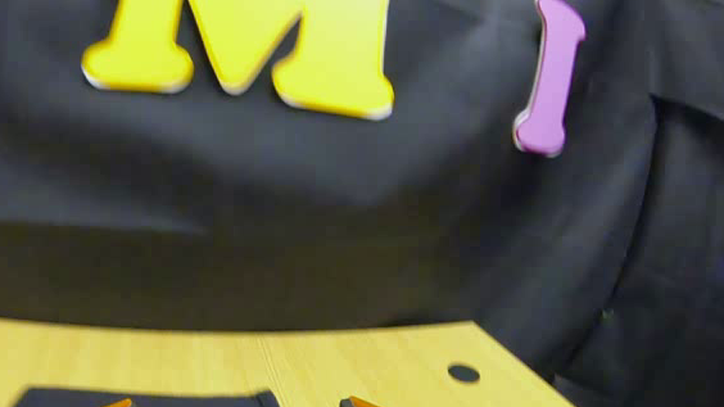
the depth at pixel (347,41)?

414 mm

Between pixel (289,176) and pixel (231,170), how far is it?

62 mm

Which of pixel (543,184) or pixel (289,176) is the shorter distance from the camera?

Pixel (289,176)

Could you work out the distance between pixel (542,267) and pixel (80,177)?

729 mm

